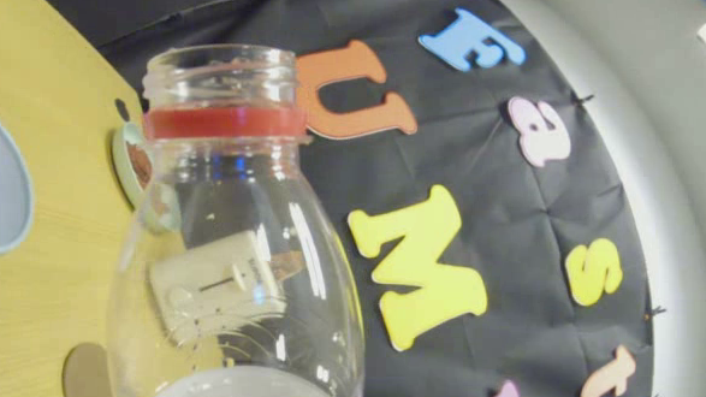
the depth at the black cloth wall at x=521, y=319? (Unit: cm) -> 91.6 cm
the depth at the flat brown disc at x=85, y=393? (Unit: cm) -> 23.8 cm
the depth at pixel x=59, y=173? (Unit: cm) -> 38.8 cm
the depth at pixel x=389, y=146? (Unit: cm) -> 97.8 cm
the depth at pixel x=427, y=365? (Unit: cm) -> 80.8 cm
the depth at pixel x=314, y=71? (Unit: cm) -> 101.1 cm
